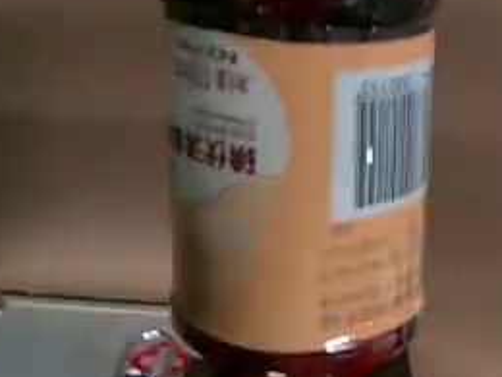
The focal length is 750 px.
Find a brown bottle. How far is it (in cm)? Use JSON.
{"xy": [300, 95], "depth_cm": 10.3}
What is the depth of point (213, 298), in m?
0.12
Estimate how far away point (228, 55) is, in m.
0.10
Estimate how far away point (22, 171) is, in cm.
42.3
